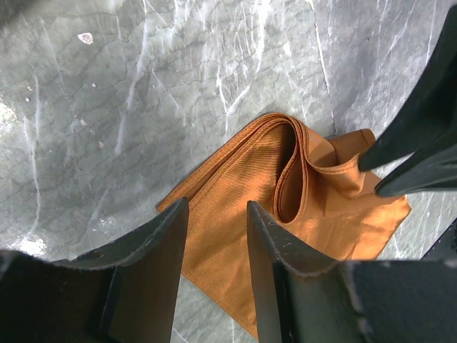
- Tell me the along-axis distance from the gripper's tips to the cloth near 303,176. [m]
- About 0.059 m.
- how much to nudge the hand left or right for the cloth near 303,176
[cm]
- For the cloth near 303,176: 6.6 cm right.
